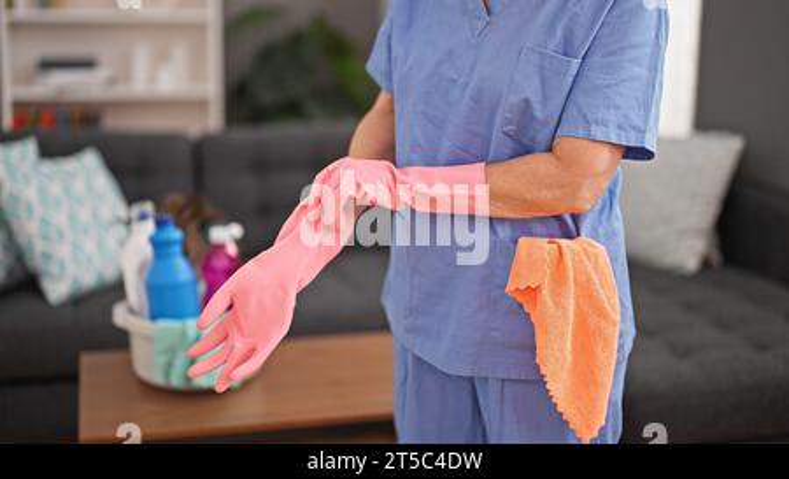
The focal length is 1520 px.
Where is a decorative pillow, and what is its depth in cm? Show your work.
Location: (679, 200)
Endpoints: (646, 264), (714, 134)
Size in pixels = sqrt((714 - 646)^2 + (264 - 134)^2) = 147 px
True size: about 42.3 cm
Distance = focal length * true size / size in pixels = 1520 * 42.3 / 147 = 437.4 cm
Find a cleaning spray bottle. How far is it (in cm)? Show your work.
Location: (137, 257)
Endpoints: (134, 313), (142, 202)
Size in pixels = sqrt((142 - 134)^2 + (313 - 202)^2) = 111 px
True size: about 25.0 cm
Distance = focal length * true size / size in pixels = 1520 * 25.0 / 111 = 342.3 cm
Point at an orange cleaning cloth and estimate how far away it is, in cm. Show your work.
Location: (570, 323)
Endpoints: (554, 239), (593, 437)
Size in pixels = sqrt((593 - 554)^2 + (437 - 239)^2) = 202 px
True size: about 33.6 cm
Distance = focal length * true size / size in pixels = 1520 * 33.6 / 202 = 252.8 cm
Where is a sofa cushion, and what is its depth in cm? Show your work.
Location: (267, 172)
Endpoints: (216, 202), (348, 123)
Size in pixels = sqrt((348 - 216)^2 + (202 - 123)^2) = 154 px
True size: about 46.8 cm
Distance = focal length * true size / size in pixels = 1520 * 46.8 / 154 = 461.9 cm
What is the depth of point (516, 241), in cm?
259.8
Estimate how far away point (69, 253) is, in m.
4.138
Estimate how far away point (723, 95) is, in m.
4.444
